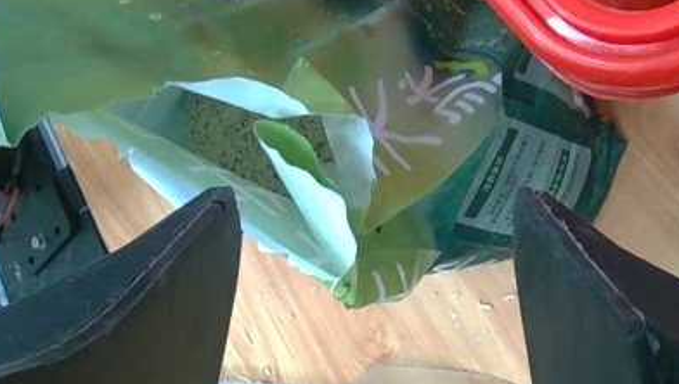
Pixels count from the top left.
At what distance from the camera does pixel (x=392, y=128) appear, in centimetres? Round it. Approximately 20cm.
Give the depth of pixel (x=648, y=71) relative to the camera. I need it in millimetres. Approximately 109mm.
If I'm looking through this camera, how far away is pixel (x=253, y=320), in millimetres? Approximately 477mm.
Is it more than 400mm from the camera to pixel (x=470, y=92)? No.
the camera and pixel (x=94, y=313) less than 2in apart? No.
